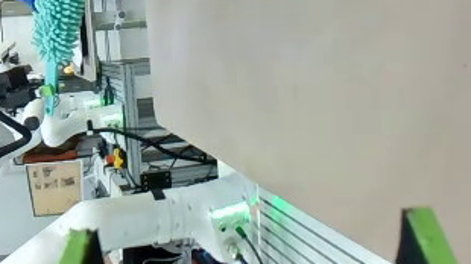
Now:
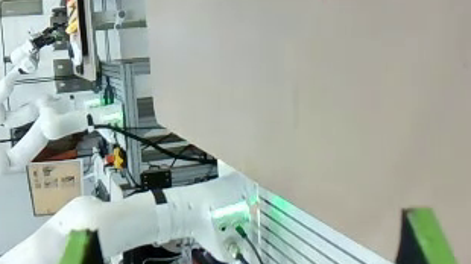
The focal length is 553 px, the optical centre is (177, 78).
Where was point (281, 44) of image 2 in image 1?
[281, 45]
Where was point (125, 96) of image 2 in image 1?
[125, 96]
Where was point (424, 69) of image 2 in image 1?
[423, 69]
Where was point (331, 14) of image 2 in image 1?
[331, 15]
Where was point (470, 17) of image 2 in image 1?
[469, 18]
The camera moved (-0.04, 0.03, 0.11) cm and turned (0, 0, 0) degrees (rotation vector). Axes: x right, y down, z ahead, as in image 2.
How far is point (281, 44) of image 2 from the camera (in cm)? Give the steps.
In image 1: (281, 45)
Lens distortion: small
Corrected for the turn = (281, 45) rotated by (0, 0, 0) degrees = (281, 45)
Disparity in y = 45 − 44 = 1 px, too small to triangulate
Depth by eye ≈ 66.3 cm
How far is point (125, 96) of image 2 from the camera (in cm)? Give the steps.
In image 1: (125, 96)
Lens distortion: small
Corrected for the turn = (125, 96) rotated by (0, 0, 0) degrees = (125, 96)
Disparity in x = 125 − 125 = 0 px, too small to triangulate
Depth by eye ≈ 325.5 cm
